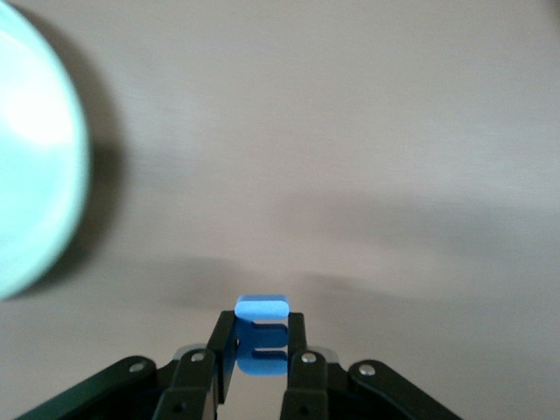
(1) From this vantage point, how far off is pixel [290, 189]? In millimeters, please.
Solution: 221 millimeters
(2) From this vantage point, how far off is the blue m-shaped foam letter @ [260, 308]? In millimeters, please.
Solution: 149 millimeters
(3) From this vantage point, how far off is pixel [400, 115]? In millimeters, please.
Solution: 213 millimeters
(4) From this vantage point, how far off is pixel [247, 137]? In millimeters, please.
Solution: 217 millimeters
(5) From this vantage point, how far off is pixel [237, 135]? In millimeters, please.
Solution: 217 millimeters
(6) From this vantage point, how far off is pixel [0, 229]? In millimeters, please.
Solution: 222 millimeters
